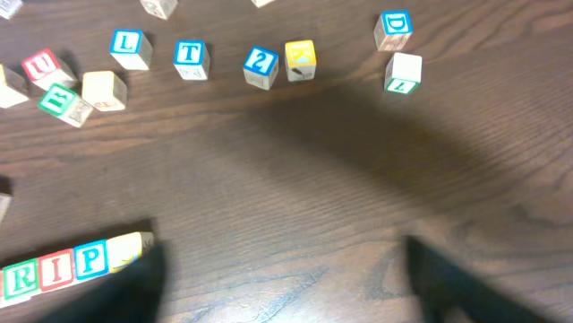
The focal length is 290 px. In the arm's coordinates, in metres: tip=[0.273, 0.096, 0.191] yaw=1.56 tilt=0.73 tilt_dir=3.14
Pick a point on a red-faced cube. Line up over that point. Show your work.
Red-faced cube: at (48, 71)
Going straight down, the gripper lands at: (286, 257)
Gap right in the picture ≈ -0.249 m
Gap up in the picture ≈ 0.183 m
Picture right, in the arm's axes = (cos(yaw), sin(yaw)) = (cos(1.56), sin(1.56)) = (0.011, 1.000)
Picture up, in the arm's axes = (-sin(yaw), cos(yaw)) = (-1.000, 0.011)
Move = gap right · picture right + gap up · picture up = -0.249 · (0.011, 1.000) + 0.183 · (-1.000, 0.011) = (-0.186, -0.247) m
Target = tip + move = (0.273, 0.096) + (-0.186, -0.247) = (0.087, -0.151) m
Distance to move = √((-0.186)² + (-0.247)²) = 0.309 m
Lined up already (within 0.02 m)? 0.309 ≥ 0.02, so no
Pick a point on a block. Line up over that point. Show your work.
Block: at (392, 30)
Going straight down, the gripper lands at: (286, 257)
Gap right in the picture ≈ 0.116 m
Gap up in the picture ≈ 0.236 m
Picture right, in the arm's axes = (cos(yaw), sin(yaw)) = (cos(1.56), sin(1.56)) = (0.011, 1.000)
Picture up, in the arm's axes = (-sin(yaw), cos(yaw)) = (-1.000, 0.011)
Move = gap right · picture right + gap up · picture up = 0.116 · (0.011, 1.000) + 0.236 · (-1.000, 0.011) = (-0.235, 0.119) m
Target = tip + move = (0.273, 0.096) + (-0.235, 0.119) = (0.038, 0.215) m
Distance to move = √((-0.235)² + 0.119²) = 0.263 m
Lined up already (within 0.02 m)? 0.263 ≥ 0.02, so no
